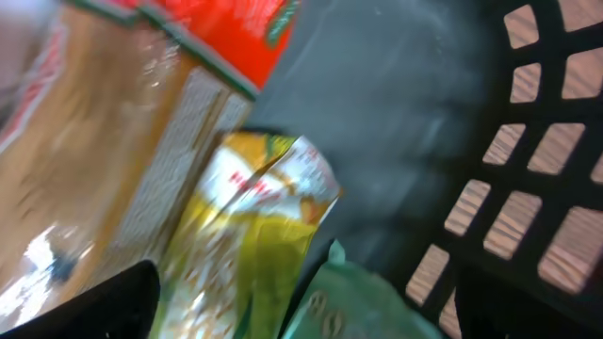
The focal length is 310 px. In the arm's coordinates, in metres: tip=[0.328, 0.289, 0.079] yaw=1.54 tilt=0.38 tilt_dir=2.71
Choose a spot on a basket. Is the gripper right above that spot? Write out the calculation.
Basket: at (528, 179)
Where the gripper would land: (288, 245)
Offset right in the image ≈ 0.095 m
Offset up in the image ≈ 0.028 m
Image right, in the arm's axes = (cos(yaw), sin(yaw)) = (cos(1.54), sin(1.54)) = (0.031, 1.000)
Image up, in the arm's axes = (-sin(yaw), cos(yaw)) = (-1.000, 0.031)
Move = offset right × image right + offset up × image up = 0.095 × (0.031, 1.000) + 0.028 × (-1.000, 0.031) = (-0.025, 0.096) m
Goal = tip + move = (0.328, 0.289) + (-0.025, 0.096) = (0.303, 0.385) m
Distance to move = √((-0.025)² + 0.096²) = 0.099 m
Lined up (within 0.02 m)? 0.099 ≥ 0.02, so no
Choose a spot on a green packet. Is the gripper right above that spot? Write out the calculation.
Green packet: at (378, 301)
Where the gripper would land: (288, 245)
Offset right in the image ≈ 0.040 m
Offset up in the image ≈ -0.028 m
Image right, in the arm's axes = (cos(yaw), sin(yaw)) = (cos(1.54), sin(1.54)) = (0.031, 1.000)
Image up, in the arm's axes = (-sin(yaw), cos(yaw)) = (-1.000, 0.031)
Move = offset right × image right + offset up × image up = 0.040 × (0.031, 1.000) + (-0.028) × (-1.000, 0.031) = (0.029, 0.039) m
Goal = tip + move = (0.328, 0.289) + (0.029, 0.039) = (0.357, 0.328) m
Distance to move = √(0.029² + 0.039²) = 0.049 m
Lined up (within 0.02 m)? 0.049 ≥ 0.02, so no
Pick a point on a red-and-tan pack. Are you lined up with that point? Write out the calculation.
Red-and-tan pack: at (122, 141)
Where the gripper would land: (288, 245)
Offset right in the image ≈ -0.058 m
Offset up in the image ≈ 0.041 m
Image right, in the arm's axes = (cos(yaw), sin(yaw)) = (cos(1.54), sin(1.54)) = (0.031, 1.000)
Image up, in the arm's axes = (-sin(yaw), cos(yaw)) = (-1.000, 0.031)
Move = offset right × image right + offset up × image up = -0.058 × (0.031, 1.000) + 0.041 × (-1.000, 0.031) = (-0.043, -0.057) m
Goal = tip + move = (0.328, 0.289) + (-0.043, -0.057) = (0.285, 0.232) m
Distance to move = √((-0.043)² + (-0.057)²) = 0.071 m
Lined up (within 0.02 m)? 0.071 ≥ 0.02, so no
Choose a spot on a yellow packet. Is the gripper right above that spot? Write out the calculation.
Yellow packet: at (253, 226)
Where the gripper would land: (288, 245)
Offset right in the image ≈ -0.014 m
Offset up in the image ≈ 0.010 m
Image right, in the arm's axes = (cos(yaw), sin(yaw)) = (cos(1.54), sin(1.54)) = (0.031, 1.000)
Image up, in the arm's axes = (-sin(yaw), cos(yaw)) = (-1.000, 0.031)
Move = offset right × image right + offset up × image up = -0.014 × (0.031, 1.000) + 0.010 × (-1.000, 0.031) = (-0.010, -0.014) m
Goal = tip + move = (0.328, 0.289) + (-0.010, -0.014) = (0.318, 0.275) m
Distance to move = √((-0.010)² + (-0.014)²) = 0.017 m
Lined up (within 0.02 m)? 0.017 < 0.02, so yes
